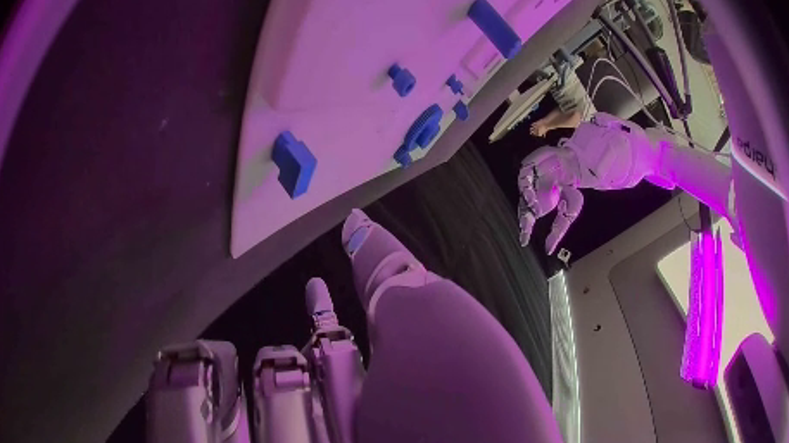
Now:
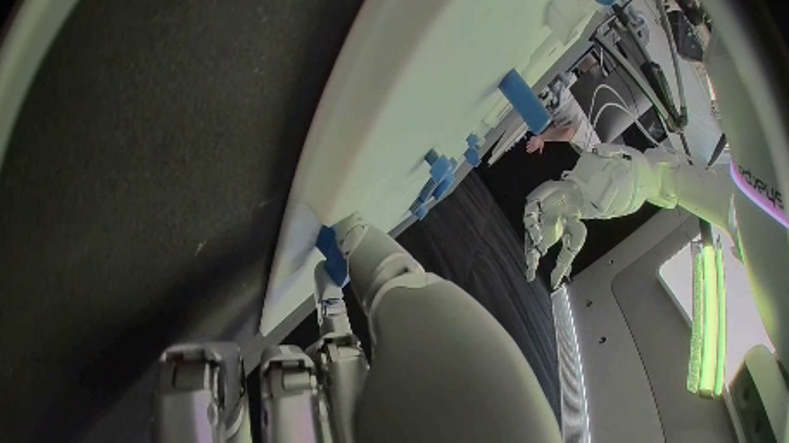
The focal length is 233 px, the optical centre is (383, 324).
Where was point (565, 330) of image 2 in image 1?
[560, 313]
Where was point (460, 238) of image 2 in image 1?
[457, 212]
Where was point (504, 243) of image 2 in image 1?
[504, 224]
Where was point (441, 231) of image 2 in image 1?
[437, 203]
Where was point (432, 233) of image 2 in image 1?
[427, 202]
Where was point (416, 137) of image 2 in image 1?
[377, 42]
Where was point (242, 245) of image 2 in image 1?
[202, 136]
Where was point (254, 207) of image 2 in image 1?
[213, 96]
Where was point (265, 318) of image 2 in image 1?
[234, 238]
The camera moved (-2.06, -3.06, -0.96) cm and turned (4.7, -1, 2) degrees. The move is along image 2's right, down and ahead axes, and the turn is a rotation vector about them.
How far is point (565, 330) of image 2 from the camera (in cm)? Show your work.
Same point in image 1: (560, 313)
Lens distortion: too large to triangulate
Depth ≈ 199.0 cm
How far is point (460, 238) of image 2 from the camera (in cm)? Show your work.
Same point in image 1: (457, 212)
Lens distortion: too large to triangulate
Depth ≈ 134.8 cm
